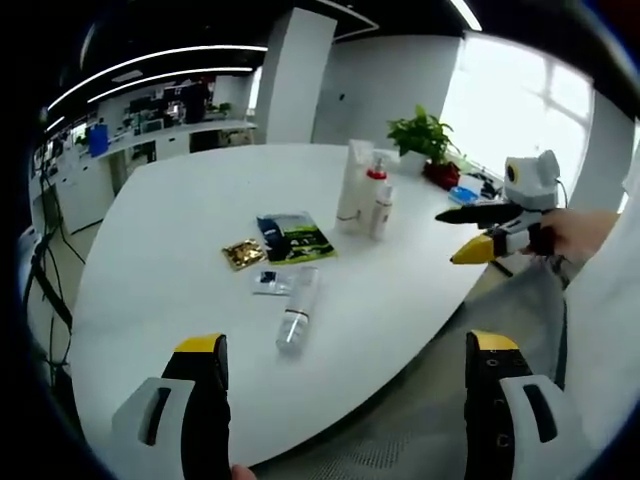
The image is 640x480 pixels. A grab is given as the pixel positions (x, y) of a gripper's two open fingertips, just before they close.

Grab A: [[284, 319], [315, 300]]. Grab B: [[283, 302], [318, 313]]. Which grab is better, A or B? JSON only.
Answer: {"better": "B", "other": "too_narrow"}

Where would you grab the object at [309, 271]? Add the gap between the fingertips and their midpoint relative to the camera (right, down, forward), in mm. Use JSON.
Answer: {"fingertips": [[281, 305], [320, 313]], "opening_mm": 51, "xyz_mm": [-51, 80, 257]}

